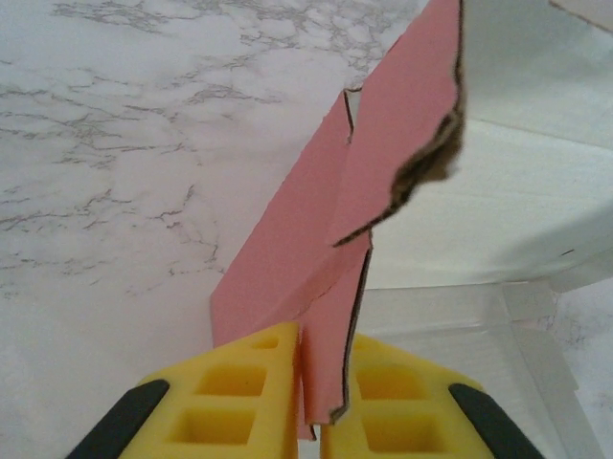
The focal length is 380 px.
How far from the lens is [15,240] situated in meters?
0.151

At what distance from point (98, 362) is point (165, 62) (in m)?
0.182

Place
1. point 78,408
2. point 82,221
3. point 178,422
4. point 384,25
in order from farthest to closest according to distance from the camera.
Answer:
point 384,25
point 82,221
point 78,408
point 178,422

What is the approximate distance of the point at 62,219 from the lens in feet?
0.533

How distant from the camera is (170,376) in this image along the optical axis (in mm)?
66

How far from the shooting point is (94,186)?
0.577 feet

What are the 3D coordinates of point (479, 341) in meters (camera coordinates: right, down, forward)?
(0.107, 0.070, 0.230)

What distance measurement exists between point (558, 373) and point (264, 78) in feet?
0.934

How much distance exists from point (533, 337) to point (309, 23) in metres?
0.309

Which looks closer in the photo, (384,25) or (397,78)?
(397,78)

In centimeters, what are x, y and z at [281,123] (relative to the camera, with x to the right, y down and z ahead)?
(-1.6, -7.0, 25.1)

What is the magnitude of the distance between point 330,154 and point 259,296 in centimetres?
5.3

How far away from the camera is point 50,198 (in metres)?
0.164

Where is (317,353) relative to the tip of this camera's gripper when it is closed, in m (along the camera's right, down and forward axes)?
(0.002, -0.004, -0.019)

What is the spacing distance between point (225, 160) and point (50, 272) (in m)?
0.105

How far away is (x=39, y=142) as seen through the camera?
175 millimetres

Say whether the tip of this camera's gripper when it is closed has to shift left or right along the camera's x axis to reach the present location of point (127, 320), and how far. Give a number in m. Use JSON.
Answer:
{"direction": "left", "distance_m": 0.074}

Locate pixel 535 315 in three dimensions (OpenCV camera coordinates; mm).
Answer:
(164, 62, 264)

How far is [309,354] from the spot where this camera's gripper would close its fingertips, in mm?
17

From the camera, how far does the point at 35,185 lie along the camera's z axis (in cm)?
16.5

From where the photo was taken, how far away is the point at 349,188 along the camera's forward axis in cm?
7.6

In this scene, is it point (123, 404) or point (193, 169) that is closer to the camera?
point (123, 404)

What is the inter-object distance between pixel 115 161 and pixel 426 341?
0.194 m

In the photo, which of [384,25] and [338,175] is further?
[384,25]

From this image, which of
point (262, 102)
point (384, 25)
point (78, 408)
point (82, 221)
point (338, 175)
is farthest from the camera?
point (384, 25)

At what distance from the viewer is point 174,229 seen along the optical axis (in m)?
0.182

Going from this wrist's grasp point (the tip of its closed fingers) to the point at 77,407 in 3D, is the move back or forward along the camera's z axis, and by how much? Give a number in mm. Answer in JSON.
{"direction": "forward", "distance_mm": 38}
